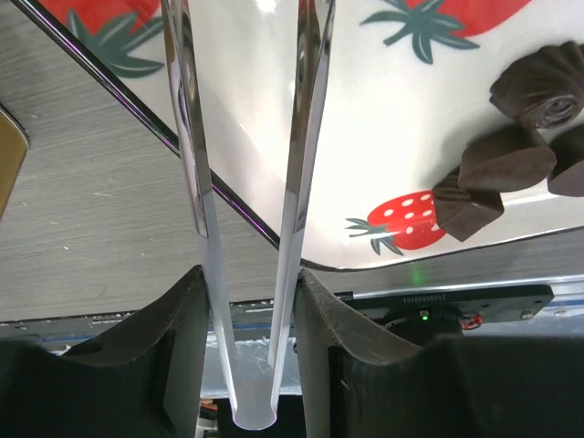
### What's the camera depth reading for the point at (391, 22) in centimetres?
12.6cm.

### Say which is more distant from the camera: the point at (60, 265) or the point at (153, 194).
The point at (60, 265).

### Does the camera see the point at (168, 159) at a greater distance than the point at (166, 245)?
No.

### Out of the point at (222, 151) and the point at (484, 307), which is closer in?
The point at (222, 151).

